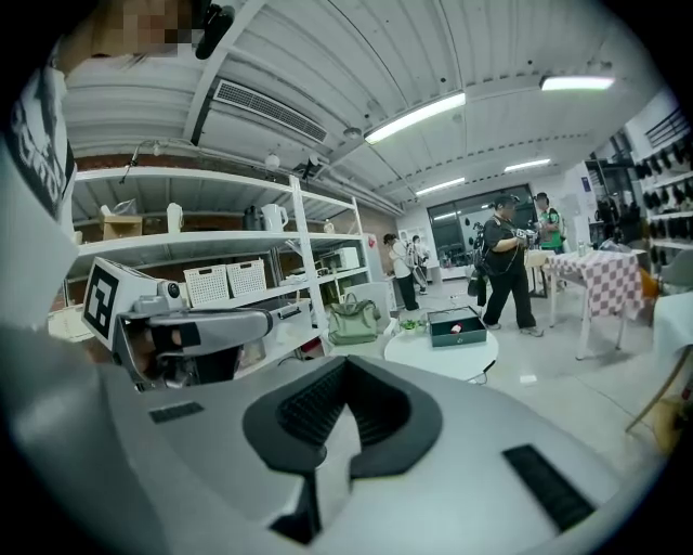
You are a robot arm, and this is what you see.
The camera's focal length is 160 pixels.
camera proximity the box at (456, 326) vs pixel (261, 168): the box at (456, 326)
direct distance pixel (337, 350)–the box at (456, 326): 3.0 feet
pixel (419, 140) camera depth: 6.9 feet
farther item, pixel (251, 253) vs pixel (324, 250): pixel (324, 250)
